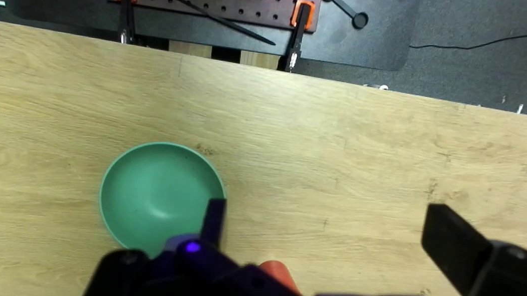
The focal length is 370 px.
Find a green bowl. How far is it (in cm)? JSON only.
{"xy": [162, 181], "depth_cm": 49.5}
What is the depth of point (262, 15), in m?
0.545
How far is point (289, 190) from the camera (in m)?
0.522
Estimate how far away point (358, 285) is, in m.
0.571
